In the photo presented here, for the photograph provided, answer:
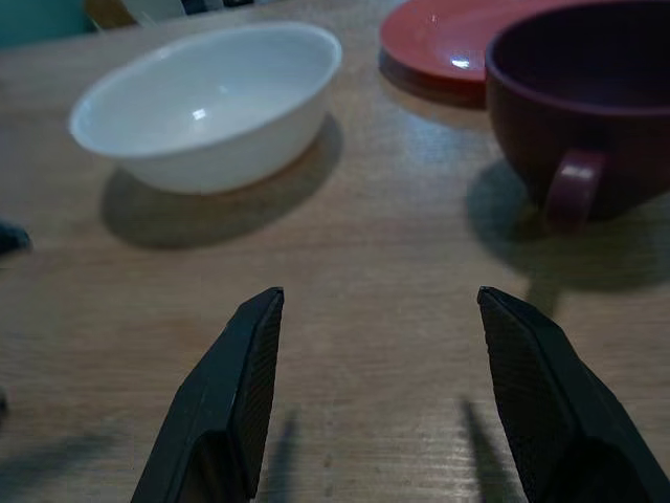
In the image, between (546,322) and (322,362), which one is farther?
(322,362)

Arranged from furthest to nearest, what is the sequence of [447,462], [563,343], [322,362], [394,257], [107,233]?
[107,233], [394,257], [322,362], [447,462], [563,343]

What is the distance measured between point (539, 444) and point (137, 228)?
22.4 cm

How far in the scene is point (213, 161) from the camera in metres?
0.201

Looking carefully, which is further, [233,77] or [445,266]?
[233,77]

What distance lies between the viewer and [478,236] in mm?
185

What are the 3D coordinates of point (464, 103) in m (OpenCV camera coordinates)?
(0.079, -0.089, 0.261)

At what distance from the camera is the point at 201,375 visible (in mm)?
73

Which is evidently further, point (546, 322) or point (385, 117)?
point (385, 117)

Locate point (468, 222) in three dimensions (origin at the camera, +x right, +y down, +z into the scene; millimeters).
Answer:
(60, -11, 192)

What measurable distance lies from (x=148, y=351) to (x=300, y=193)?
0.108 meters

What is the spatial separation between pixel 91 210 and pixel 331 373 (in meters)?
0.194

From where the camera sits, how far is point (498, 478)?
0.403 feet

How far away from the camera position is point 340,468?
0.432ft

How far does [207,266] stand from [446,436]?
131mm

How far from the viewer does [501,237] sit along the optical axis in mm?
183

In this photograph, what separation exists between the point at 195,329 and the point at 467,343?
110mm

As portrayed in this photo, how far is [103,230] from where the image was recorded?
0.242 m

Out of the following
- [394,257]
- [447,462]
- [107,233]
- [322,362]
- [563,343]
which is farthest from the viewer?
[107,233]

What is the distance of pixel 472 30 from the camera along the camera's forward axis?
32.3 centimetres

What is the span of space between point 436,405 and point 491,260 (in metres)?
0.067

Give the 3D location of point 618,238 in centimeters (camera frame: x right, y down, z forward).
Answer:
(11.4, -0.4, 17.1)

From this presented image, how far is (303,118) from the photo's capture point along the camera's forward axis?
0.202m
